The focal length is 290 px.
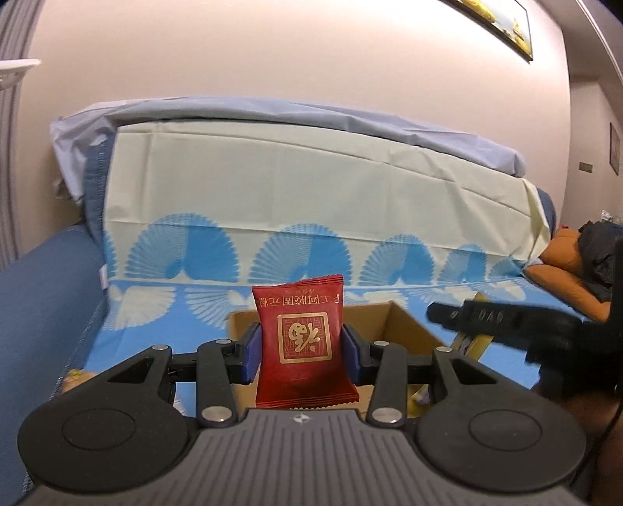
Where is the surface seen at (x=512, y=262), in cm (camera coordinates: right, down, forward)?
(87.4, 0.6, 98.6)

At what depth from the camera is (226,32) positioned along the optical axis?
632mm

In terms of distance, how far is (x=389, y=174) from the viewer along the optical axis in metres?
0.762

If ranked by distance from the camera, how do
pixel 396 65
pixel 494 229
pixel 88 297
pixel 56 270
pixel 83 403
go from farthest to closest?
pixel 494 229 > pixel 396 65 > pixel 88 297 > pixel 56 270 > pixel 83 403

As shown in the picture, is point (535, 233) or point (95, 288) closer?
point (95, 288)

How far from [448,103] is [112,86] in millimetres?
1150

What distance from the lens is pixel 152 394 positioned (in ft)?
0.203

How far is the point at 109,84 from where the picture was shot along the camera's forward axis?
1.917 ft

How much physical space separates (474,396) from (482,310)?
13.3 centimetres

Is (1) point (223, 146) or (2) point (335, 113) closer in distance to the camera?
(1) point (223, 146)

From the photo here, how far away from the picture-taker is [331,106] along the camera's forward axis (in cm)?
71.7

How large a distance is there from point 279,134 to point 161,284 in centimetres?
45.9

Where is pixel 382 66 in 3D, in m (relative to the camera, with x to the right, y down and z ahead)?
(0.262, -0.650, 0.782)

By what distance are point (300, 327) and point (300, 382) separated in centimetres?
2.6

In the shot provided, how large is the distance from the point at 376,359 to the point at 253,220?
60.1 cm

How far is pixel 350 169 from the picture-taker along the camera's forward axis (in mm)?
725

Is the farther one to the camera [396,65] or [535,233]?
[535,233]

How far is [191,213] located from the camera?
61.9cm

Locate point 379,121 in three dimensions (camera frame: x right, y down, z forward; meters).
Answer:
(0.224, -0.419, 0.775)

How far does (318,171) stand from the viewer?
701 mm

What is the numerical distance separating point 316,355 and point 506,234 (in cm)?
117.4

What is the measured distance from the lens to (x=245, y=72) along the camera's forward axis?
69.2cm

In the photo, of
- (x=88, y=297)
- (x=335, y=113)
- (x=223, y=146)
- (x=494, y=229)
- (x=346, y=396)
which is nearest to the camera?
(x=346, y=396)
